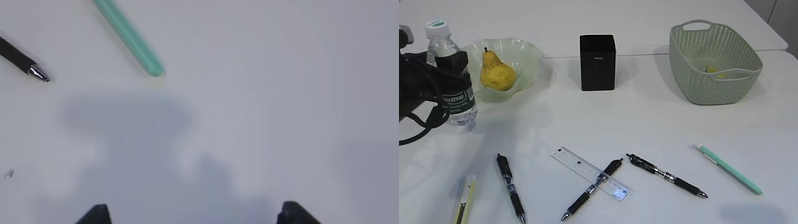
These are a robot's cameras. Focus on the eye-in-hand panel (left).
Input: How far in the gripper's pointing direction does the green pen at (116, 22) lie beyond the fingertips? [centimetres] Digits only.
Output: 21.9
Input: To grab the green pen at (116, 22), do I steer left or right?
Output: left
